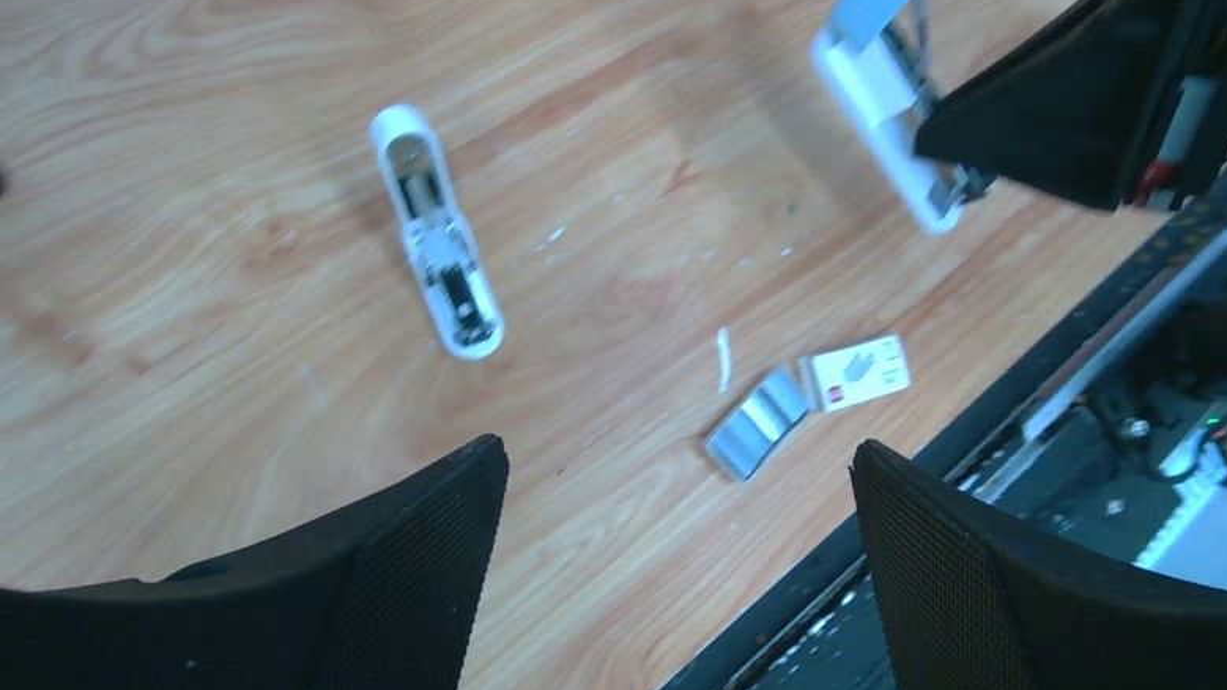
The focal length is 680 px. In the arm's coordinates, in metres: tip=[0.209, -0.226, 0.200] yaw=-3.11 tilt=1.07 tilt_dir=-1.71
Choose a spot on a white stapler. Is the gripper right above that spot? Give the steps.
White stapler: at (452, 281)
Going straight down, the gripper lands at: (558, 464)
Error right in the image: about -0.055 m
Error up in the image: about 0.080 m
Image right, in the arm's axes = (cos(yaw), sin(yaw)) = (cos(-3.11), sin(-3.11)) = (-1.000, -0.032)
Image up, in the arm's axes = (-sin(yaw), cos(yaw)) = (0.032, -1.000)
Move = error right * image right + error up * image up = -0.055 * (-1.000, -0.032) + 0.080 * (0.032, -1.000) = (0.058, -0.078) m
Goal = tip + move = (0.209, -0.226) + (0.058, -0.078) = (0.267, -0.304) m
Distance to move = sqrt(0.058^2 + (-0.078)^2) = 0.097 m
Lined up (within 0.02 m)? 0.097 >= 0.02, so no
